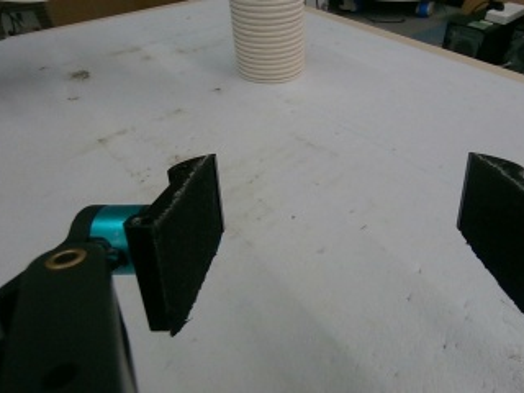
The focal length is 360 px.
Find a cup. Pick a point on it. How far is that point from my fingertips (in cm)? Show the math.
Where the fingertips would meet: pixel (340, 216), depth ≈ 11.2 cm
Cup: pixel (266, 20), depth ≈ 32.6 cm
Ahead = object depth − fingertip depth = 32.6 − 11.2 = 21.4 cm
Right of the fingertips ≈ -5.1 cm
Down from the fingertips ≈ -16.8 cm
Distance = √(ahead² + right² + down²) = √(21.4² + (-5.1)² + (-16.8)²) = 27.7 cm
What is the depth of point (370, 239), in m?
0.212
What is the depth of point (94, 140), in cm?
28.9
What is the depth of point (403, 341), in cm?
16.7
